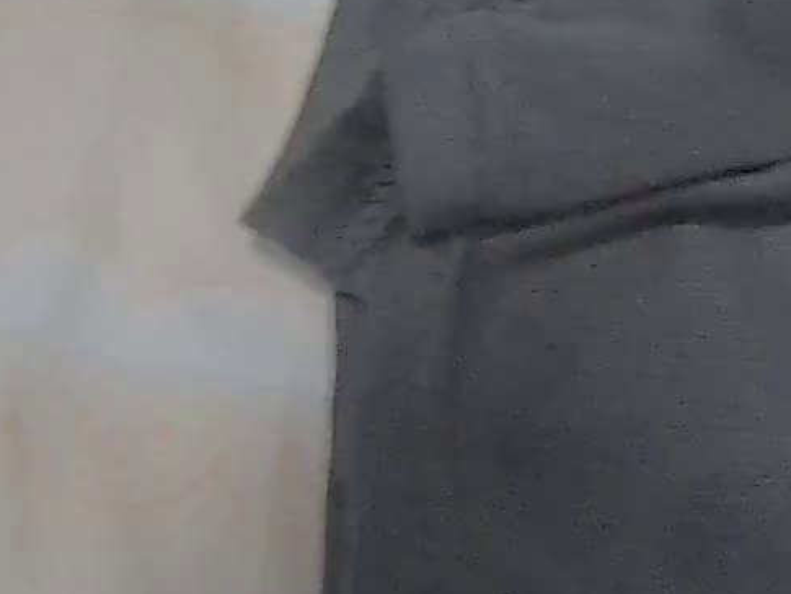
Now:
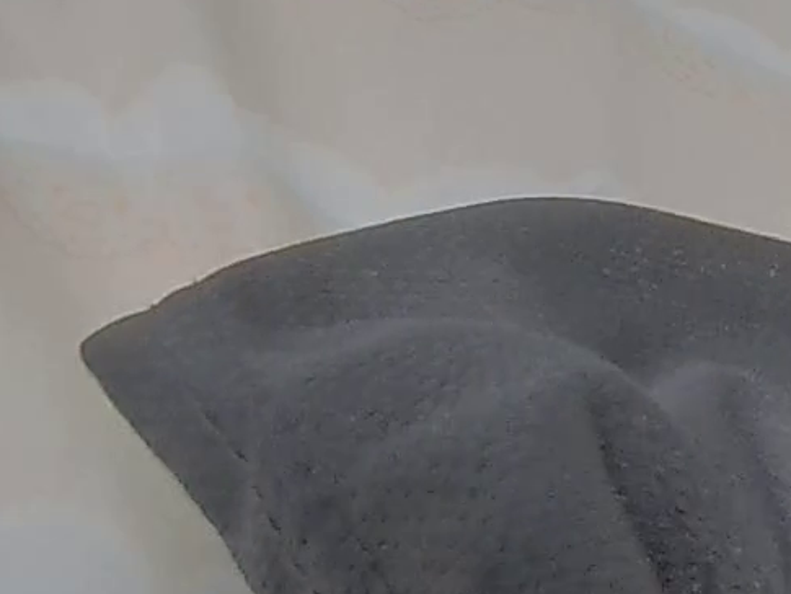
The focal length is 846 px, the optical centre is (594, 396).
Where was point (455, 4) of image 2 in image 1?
out of view
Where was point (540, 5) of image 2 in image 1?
out of view
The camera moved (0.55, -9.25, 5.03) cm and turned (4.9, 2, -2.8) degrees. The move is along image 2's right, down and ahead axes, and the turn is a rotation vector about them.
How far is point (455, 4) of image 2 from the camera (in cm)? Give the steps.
Match in image 1: out of view, so can't triangulate
Estimated depth: about 16.6 cm
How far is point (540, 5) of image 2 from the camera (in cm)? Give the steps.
Match in image 1: out of view, so can't triangulate
Estimated depth: about 17.4 cm
